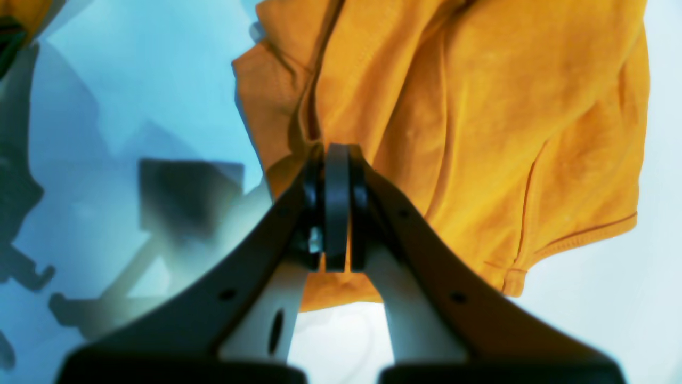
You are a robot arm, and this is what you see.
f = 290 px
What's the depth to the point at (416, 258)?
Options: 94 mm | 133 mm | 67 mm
67 mm
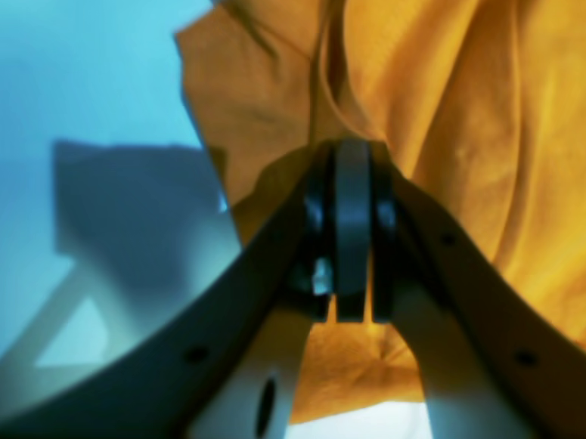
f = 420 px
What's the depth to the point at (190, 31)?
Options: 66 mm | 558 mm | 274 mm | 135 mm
135 mm
